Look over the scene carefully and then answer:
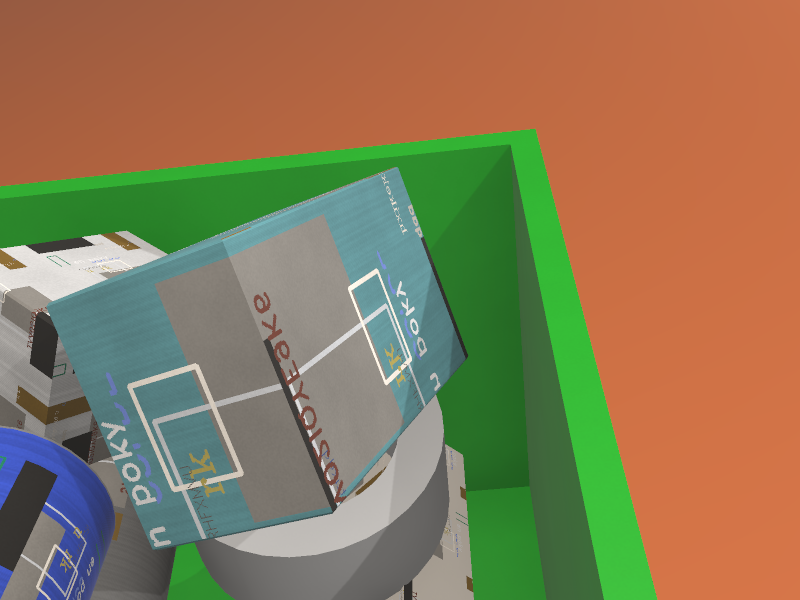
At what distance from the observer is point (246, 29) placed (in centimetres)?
122.5

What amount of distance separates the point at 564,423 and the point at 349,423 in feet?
0.212

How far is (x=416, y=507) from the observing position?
36.4 cm

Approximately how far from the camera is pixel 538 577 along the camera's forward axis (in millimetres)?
494

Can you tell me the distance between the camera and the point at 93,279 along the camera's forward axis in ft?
1.245

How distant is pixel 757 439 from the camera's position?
0.557 metres

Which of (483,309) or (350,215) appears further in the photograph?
(483,309)

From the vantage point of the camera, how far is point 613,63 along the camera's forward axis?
3.300 feet

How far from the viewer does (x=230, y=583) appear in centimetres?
38.0

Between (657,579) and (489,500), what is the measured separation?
100 mm

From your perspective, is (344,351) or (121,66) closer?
(344,351)

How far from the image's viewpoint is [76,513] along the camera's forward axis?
31.1cm

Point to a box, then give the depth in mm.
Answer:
(264, 361), 261 mm

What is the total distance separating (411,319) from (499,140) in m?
0.113

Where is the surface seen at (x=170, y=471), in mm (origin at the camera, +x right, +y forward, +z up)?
(-68, 283, -51)

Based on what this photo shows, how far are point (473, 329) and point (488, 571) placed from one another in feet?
0.426

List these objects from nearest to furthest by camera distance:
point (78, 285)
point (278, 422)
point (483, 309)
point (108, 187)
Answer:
point (278, 422), point (78, 285), point (108, 187), point (483, 309)

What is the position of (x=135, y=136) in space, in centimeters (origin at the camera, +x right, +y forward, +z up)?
(-27.7, 100.0, 17.1)
